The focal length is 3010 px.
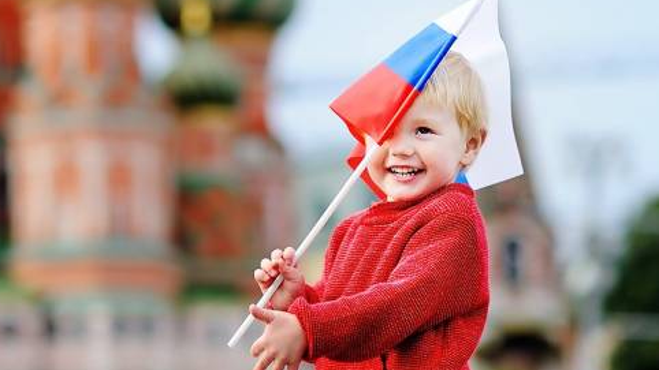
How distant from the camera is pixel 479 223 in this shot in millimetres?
5764

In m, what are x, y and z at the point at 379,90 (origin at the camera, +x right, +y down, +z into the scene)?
(0.09, -0.18, 5.64)

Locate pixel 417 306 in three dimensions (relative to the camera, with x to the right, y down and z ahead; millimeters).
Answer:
(163, 225, 5570)

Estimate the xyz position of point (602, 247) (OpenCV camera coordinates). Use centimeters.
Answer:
(529, 122, 5837)

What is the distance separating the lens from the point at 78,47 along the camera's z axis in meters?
76.7

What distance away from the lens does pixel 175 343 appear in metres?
77.5

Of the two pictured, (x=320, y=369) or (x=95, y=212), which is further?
(x=95, y=212)

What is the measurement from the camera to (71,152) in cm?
7624

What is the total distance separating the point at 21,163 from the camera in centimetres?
7729

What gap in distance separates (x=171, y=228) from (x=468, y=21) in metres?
73.9

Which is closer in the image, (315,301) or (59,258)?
(315,301)

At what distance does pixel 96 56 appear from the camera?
76771 mm

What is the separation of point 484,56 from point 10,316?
7130cm

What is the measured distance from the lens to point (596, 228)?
57030 mm

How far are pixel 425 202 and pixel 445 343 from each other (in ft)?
0.94

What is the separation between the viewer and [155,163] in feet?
254

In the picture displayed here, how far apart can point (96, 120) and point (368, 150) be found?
70.6m

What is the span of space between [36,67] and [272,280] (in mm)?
71916

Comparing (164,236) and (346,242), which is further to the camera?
(164,236)

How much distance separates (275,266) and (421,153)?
15.4 inches

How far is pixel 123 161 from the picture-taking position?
7658 centimetres
